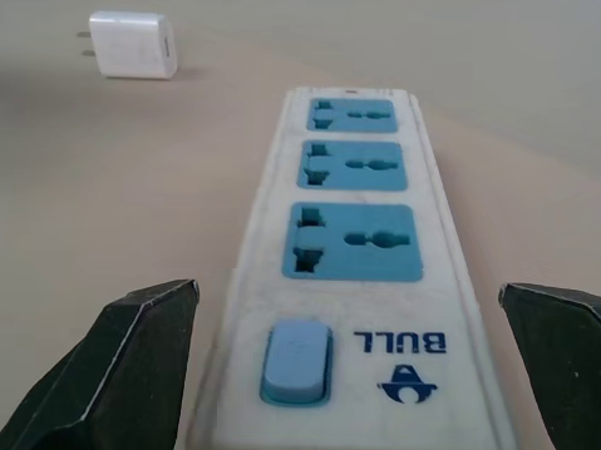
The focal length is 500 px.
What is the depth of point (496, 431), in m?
0.077
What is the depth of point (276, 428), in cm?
7.8
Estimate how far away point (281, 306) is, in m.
0.099
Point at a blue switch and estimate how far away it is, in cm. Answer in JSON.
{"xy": [296, 361], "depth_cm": 8.5}
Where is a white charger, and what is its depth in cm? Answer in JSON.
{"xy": [133, 43], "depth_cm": 29.4}
